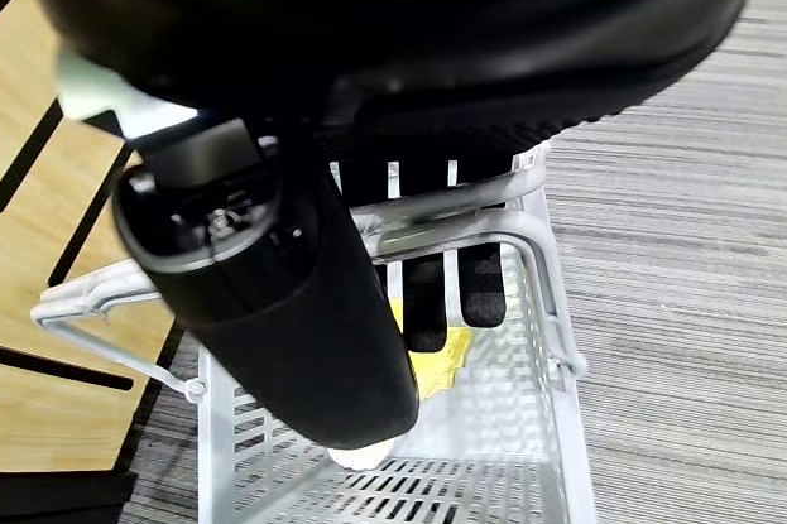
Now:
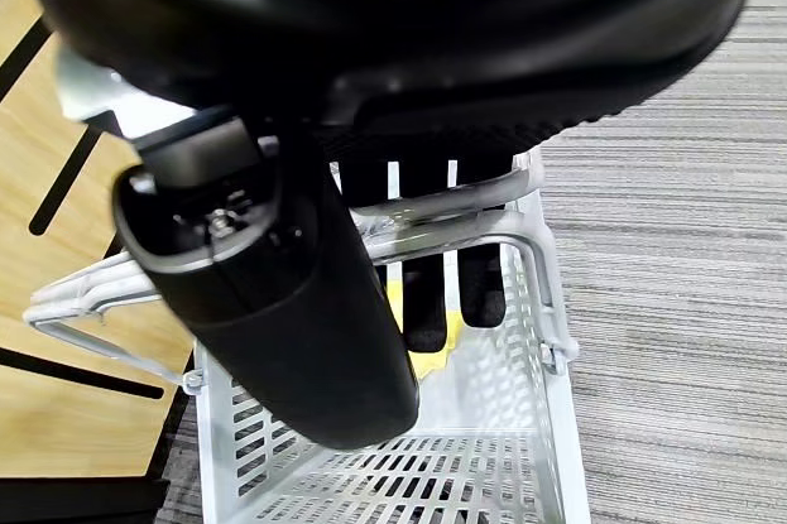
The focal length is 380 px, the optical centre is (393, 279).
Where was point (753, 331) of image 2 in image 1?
[734, 344]
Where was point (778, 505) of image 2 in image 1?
[750, 519]
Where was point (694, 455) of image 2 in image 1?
[670, 465]
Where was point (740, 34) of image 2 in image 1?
[734, 46]
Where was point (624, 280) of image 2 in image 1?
[612, 288]
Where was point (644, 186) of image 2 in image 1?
[636, 194]
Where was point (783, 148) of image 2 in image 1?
[773, 164]
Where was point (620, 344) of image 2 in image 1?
[605, 351]
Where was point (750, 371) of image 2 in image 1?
[730, 385]
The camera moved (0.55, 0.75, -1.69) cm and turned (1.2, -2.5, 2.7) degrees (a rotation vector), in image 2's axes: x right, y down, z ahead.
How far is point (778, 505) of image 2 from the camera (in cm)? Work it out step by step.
Same point in image 1: (750, 519)
Lens distortion: too large to triangulate
Depth by eye ≈ 45.9 cm
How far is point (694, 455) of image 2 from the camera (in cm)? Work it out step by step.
Same point in image 1: (670, 465)
Lens distortion: small
Without the rotation = (670, 465) rotated by (-1.2, 2.5, -2.7) degrees = (709, 467)
Disparity in x = 709 - 694 = 15 px
Pixels from centre = 709 - 393 = 316 px
Depth = (focal length * move right - pixels from centre * move ahead) / disparity = (380 * 0.55 - 316 * (-1.69)) / 15 = (209 - (-534.04)) / 15 = 743.04 / 15 = 49.5 cm
